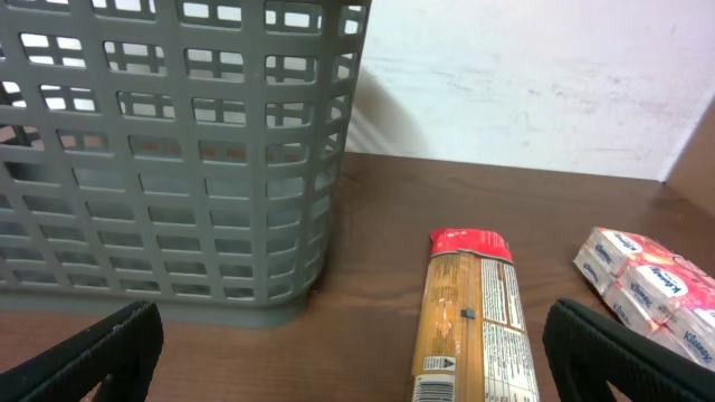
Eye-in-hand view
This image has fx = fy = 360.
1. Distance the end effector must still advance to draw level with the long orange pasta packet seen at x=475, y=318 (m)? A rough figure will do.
About 0.14 m.
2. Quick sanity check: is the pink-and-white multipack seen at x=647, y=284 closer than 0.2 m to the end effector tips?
Nope.
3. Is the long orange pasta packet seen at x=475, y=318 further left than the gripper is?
Nope.
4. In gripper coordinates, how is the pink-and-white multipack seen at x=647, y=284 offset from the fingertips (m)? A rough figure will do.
Right by 0.25 m, down by 0.12 m, forward by 0.18 m.
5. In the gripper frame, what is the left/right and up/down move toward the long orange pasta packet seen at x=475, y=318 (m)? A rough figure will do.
Right by 0.09 m, down by 0.13 m.
